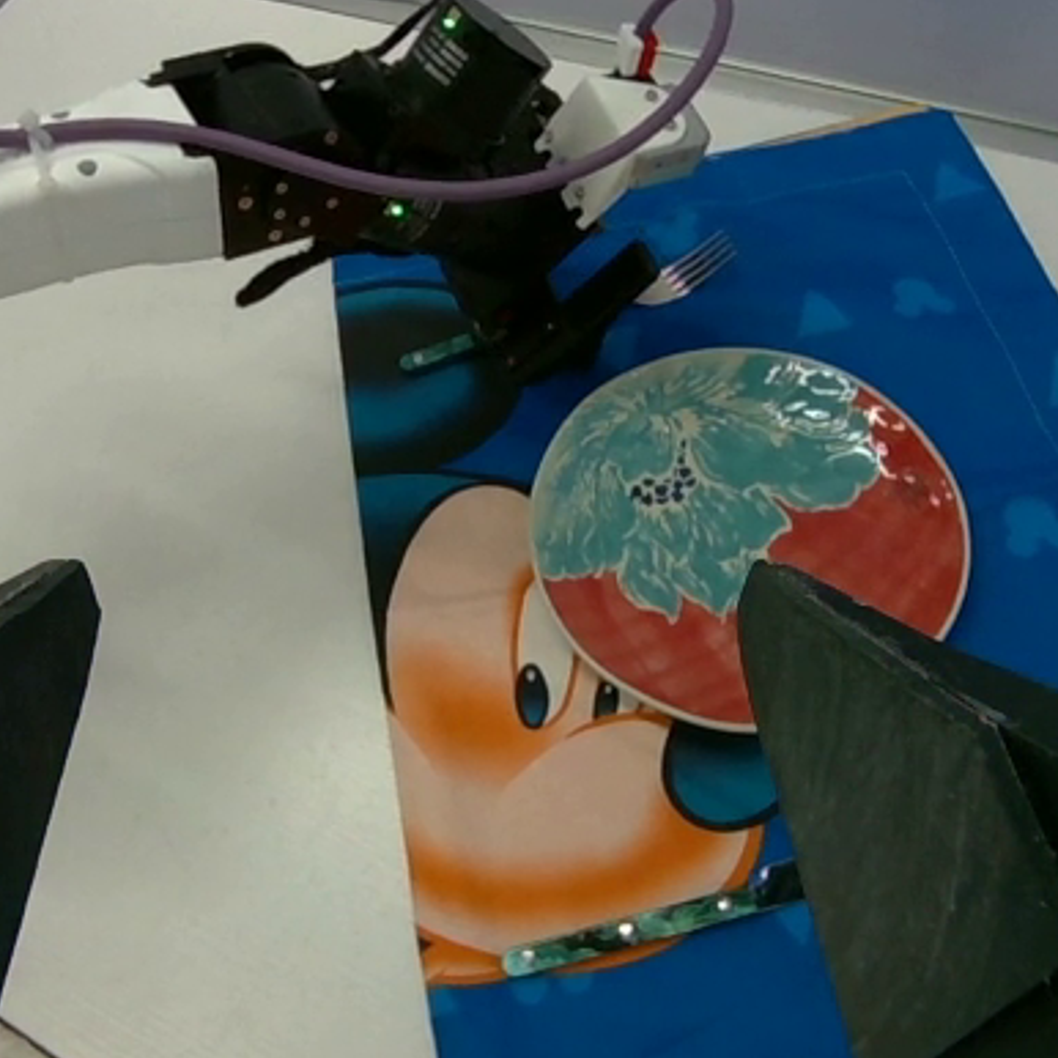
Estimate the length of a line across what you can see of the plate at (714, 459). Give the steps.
True span ≈ 21.3 cm
Opposite edges: (557, 619), (921, 434)
Span in pixels = √((921 - 557)² + (619 - 434)²) = 408 px
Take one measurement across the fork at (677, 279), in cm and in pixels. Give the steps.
True span ≈ 6.9 cm
Opposite edges: (644, 303), (732, 242)
Span in pixels = √((732 - 644)² + (303 - 242)²) = 107 px
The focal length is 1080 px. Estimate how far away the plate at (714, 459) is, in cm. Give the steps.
Depth = focal length · true span / span in pixels = 1080 · 21.3 / 408 = 56.4 cm
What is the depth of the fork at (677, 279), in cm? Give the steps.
Depth = focal length · true span / span in pixels = 1080 · 6.9 / 107 = 69.6 cm
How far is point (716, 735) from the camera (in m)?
0.515
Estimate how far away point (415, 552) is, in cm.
59.7
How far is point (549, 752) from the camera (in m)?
0.527
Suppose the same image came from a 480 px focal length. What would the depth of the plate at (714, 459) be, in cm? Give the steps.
Depth = focal length · true span / span in pixels = 480 · 21.3 / 408 = 25.1 cm
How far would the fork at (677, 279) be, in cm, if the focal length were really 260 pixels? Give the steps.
Depth = focal length · true span / span in pixels = 260 · 6.9 / 107 = 16.8 cm
